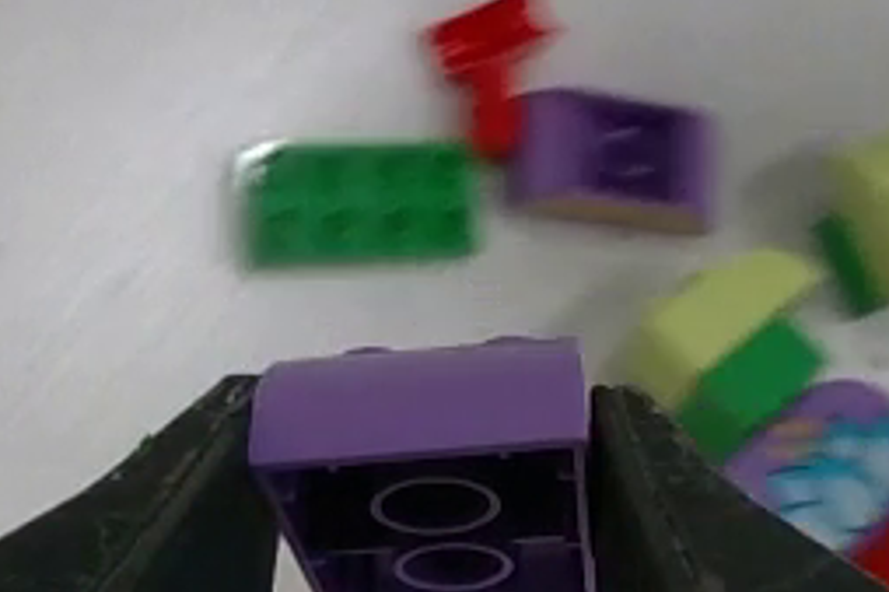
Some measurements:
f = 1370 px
Is a leftward sweep from the image centre the one that risks meeting the purple lego located at (600, 155)?
=> No.
If columns are counted from the image's left edge, is the purple lego located at (600, 155)'s column number minus the dark green lego located at (327, 204)'s negative or positive?
=> Positive.
